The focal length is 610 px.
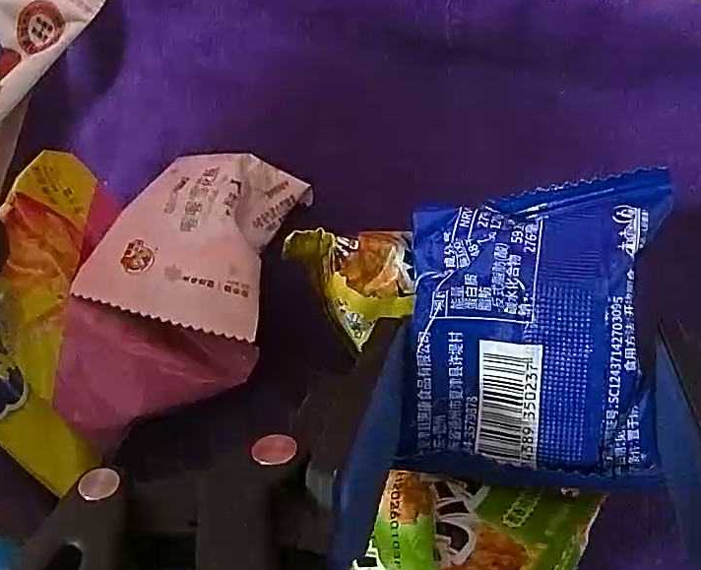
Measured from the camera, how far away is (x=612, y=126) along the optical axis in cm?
17.1

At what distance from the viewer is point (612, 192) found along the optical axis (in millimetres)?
109

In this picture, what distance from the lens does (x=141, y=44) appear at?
242 millimetres

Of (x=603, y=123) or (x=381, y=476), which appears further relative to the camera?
(x=603, y=123)

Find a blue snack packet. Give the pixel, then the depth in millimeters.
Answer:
[536, 327], 106 millimeters

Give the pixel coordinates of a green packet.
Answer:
(477,563)

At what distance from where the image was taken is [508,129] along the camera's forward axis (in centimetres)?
18.4

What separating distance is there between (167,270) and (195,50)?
114 millimetres

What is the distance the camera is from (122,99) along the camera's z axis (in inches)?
9.51

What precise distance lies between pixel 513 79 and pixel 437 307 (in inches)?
4.18

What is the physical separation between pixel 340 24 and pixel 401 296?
123mm

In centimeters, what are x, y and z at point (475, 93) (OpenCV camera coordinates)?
(4.0, -6.3, 19.0)

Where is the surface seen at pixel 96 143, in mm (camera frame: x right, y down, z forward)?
(-111, -53, 239)

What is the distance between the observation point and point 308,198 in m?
0.20

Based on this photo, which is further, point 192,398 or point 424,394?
point 192,398

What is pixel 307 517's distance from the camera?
8.0 centimetres

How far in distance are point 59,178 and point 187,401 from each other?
0.09m

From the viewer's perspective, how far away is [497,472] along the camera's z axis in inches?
4.28

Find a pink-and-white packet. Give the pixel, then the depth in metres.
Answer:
[181,268], 0.162 metres

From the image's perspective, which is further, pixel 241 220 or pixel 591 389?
pixel 241 220
